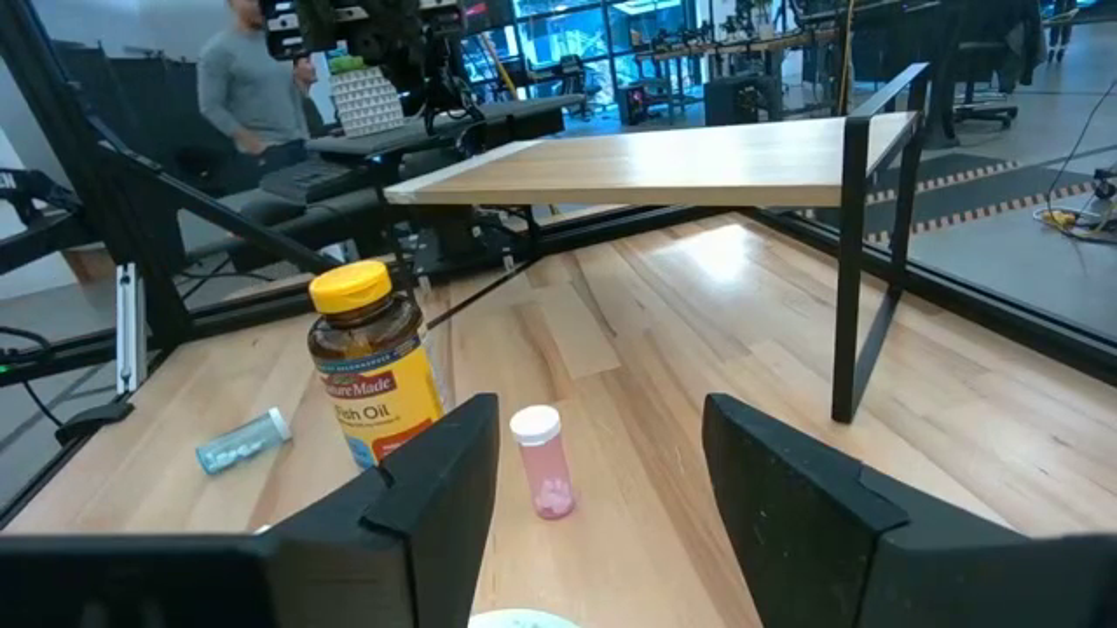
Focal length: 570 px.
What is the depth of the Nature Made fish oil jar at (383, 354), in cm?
31.4
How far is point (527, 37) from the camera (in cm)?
427.2
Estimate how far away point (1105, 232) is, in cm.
222.6
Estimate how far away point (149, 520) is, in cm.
38.3
